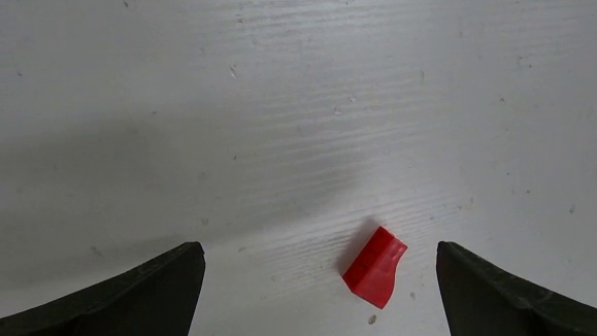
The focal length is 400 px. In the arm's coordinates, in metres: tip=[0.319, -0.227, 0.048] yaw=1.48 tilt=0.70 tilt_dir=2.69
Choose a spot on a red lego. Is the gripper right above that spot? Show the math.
Red lego: pixel (375, 267)
Where the gripper would land: (297, 224)
Offset right in the image ≈ 0.033 m
Offset up in the image ≈ -0.018 m
Image right, in the arm's axes = (cos(yaw), sin(yaw)) = (cos(1.48), sin(1.48)) = (0.091, 0.996)
Image up, in the arm's axes = (-sin(yaw), cos(yaw)) = (-0.996, 0.091)
Move = offset right × image right + offset up × image up = 0.033 × (0.091, 0.996) + (-0.018) × (-0.996, 0.091) = (0.021, 0.031) m
New position = tip + move = (0.319, -0.227) + (0.021, 0.031) = (0.340, -0.196) m
Distance to move = √(0.021² + 0.031²) = 0.037 m
Lined up (within 0.02 m)? 0.037 ≥ 0.02, so no
